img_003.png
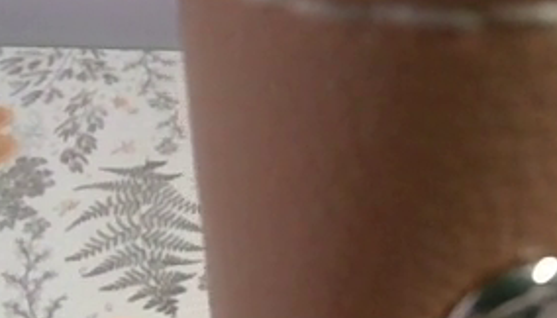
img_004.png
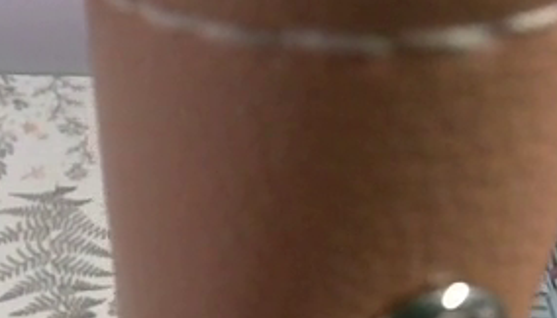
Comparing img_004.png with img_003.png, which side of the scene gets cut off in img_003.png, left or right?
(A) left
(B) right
B
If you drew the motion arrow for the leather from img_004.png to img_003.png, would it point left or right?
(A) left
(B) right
B
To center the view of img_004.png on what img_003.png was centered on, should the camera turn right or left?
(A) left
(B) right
A
